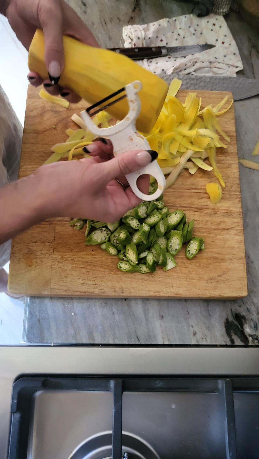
(1) Need to know if the kitchen knife near [162, 51] is further from the camera than the vegetable peeler. Return a boolean.
Solution: True
(2) Judge whether the dish towel near [187, 36] lies more than 20 in away from the camera. Return a boolean.
Solution: True
(3) Camera distance of the point at [200, 18]?
Solution: 28.8 in
(4) Compute the depth of the wooden cutting board in camera coordinates.
Solution: 21.1 in
(5) I need to know if the point at [31, 182] is closer than 10 in to the camera. Return a boolean.
Solution: False
(6) How far is the yellow butternut squash near [102, 77] from where the picture was taken?
Solution: 18.2 in
